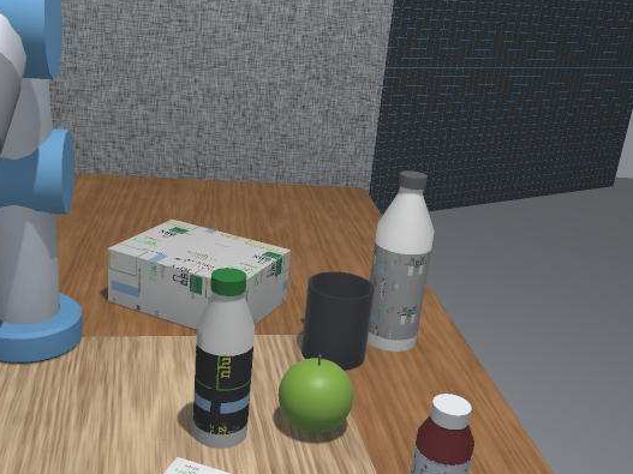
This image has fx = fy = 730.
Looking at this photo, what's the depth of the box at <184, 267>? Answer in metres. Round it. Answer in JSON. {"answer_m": 0.84}
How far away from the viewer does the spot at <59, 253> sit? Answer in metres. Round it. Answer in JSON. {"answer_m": 1.02}
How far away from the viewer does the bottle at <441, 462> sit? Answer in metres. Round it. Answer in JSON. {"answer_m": 0.57}
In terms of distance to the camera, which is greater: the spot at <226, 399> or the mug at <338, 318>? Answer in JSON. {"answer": "mug at <338, 318>"}
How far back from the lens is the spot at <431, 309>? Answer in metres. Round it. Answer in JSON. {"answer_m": 0.97}
